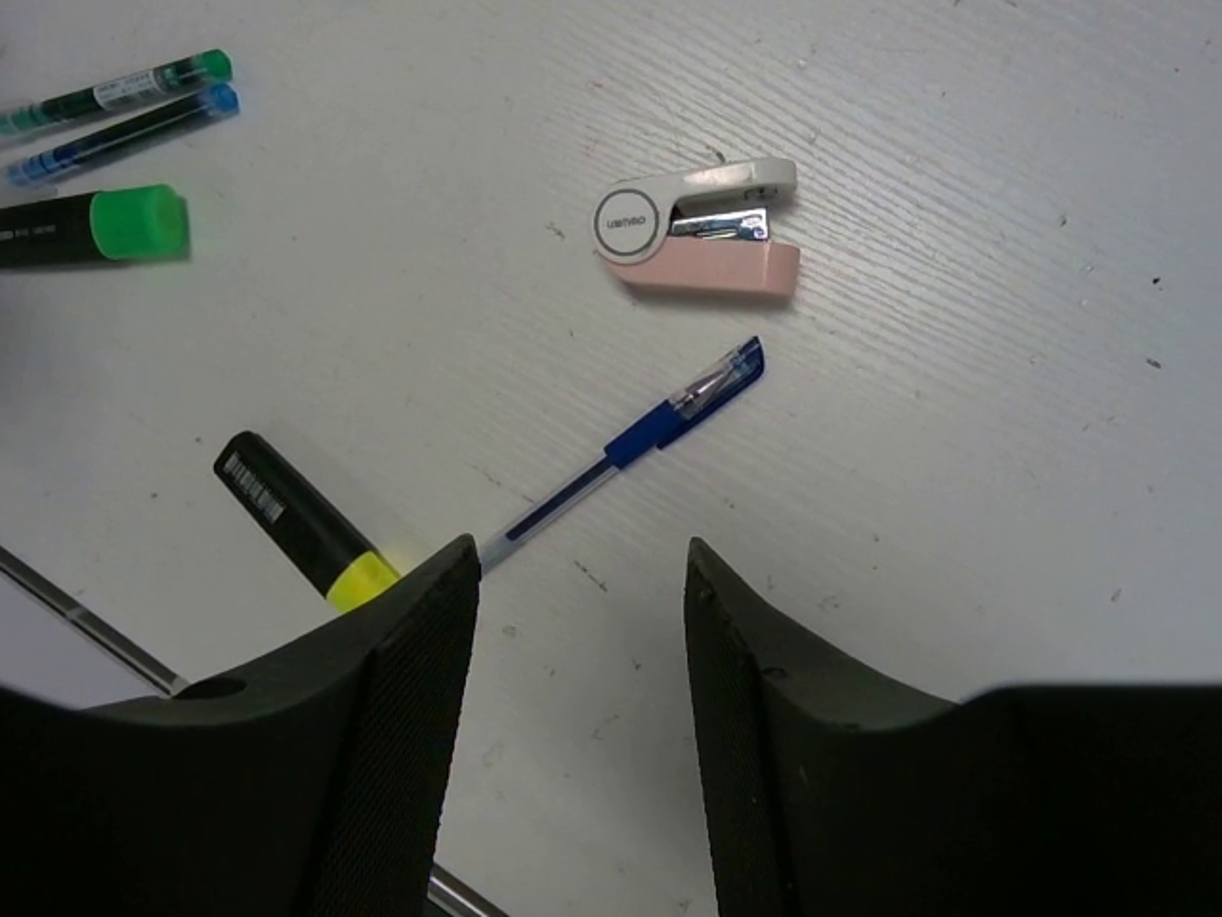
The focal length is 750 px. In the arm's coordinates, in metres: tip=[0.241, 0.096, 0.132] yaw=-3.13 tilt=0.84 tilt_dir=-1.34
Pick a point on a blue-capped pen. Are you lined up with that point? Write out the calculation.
Blue-capped pen: at (739, 367)
Going straight down, the gripper lands at: (675, 491)
Error right in the picture ≈ 0.021 m
Error up in the picture ≈ 0.043 m
Picture right, in the arm's axes = (cos(yaw), sin(yaw)) = (cos(-3.13), sin(-3.13)) = (-1.000, -0.012)
Picture up, in the arm's axes = (-sin(yaw), cos(yaw)) = (0.012, -1.000)
Move = error right · picture right + error up · picture up = 0.021 · (-1.000, -0.012) + 0.043 · (0.012, -1.000) = (-0.020, -0.043) m
Target = tip + move = (0.241, 0.096) + (-0.020, -0.043) = (0.221, 0.053) m
Length of the move = √((-0.020)² + (-0.043)²) = 0.047 m
Lined up (within 0.02 m)? 0.047 ≥ 0.02, so no
